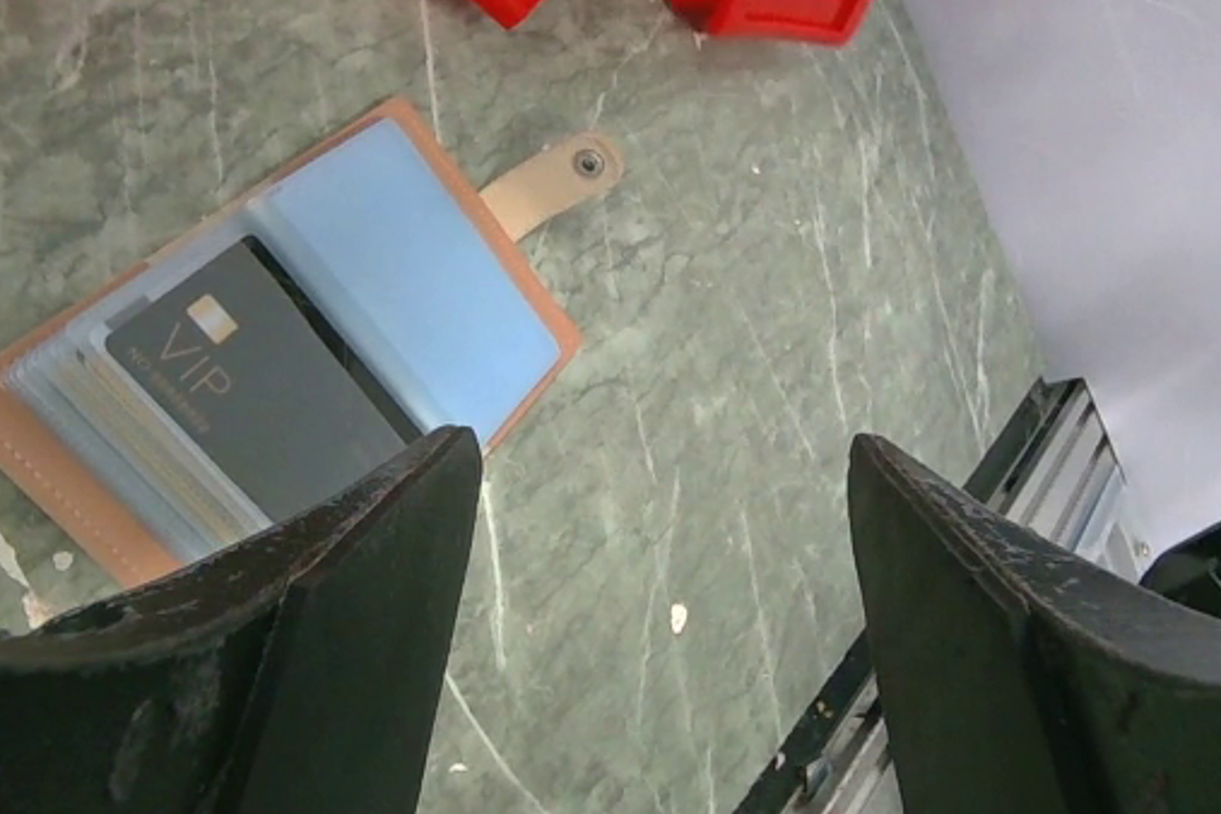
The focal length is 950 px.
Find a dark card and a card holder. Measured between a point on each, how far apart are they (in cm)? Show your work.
Dark card: at (263, 381), depth ≈ 23.5 cm
Card holder: at (535, 191), depth ≈ 32.9 cm
Gap in the image plane ≈ 8.3 cm
Depth gap = 32.9 - 23.5 = 9.4 cm
Total distance = sqrt(gap in the image plane^2 + depth gap^2) = sqrt(8.3^2 + 9.4^2) = 12.5 cm
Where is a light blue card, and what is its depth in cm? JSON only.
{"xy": [422, 295], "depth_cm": 28.5}
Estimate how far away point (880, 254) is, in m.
0.53
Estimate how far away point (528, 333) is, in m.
0.31
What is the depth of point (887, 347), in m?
0.51
